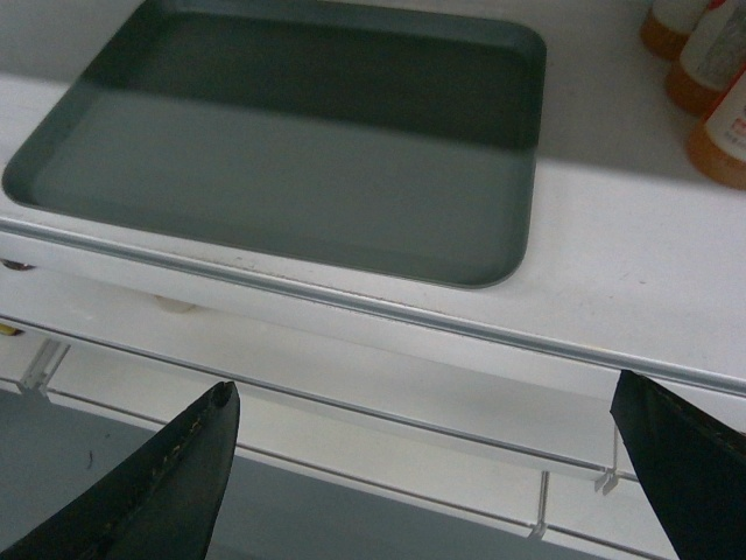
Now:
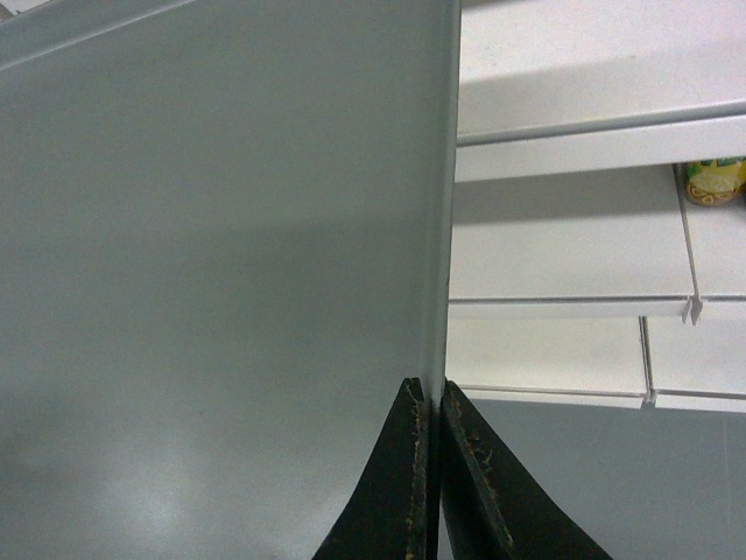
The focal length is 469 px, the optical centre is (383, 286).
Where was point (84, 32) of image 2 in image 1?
out of view
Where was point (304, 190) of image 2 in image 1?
out of view
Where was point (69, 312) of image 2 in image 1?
out of view
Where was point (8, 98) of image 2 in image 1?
out of view
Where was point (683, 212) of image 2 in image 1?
hidden
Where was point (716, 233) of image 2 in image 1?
hidden
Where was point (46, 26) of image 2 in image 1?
out of view
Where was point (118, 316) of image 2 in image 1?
out of view
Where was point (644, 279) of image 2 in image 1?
[570, 438]
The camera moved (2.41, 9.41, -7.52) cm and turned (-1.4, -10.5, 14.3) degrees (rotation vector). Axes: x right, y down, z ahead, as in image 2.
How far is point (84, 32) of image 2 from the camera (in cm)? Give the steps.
Match in image 1: out of view, so can't triangulate
Depth by eye ≈ 21.9 cm
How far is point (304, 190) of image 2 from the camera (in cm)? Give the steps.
Match in image 1: out of view, so can't triangulate
Depth by eye ≈ 14.2 cm
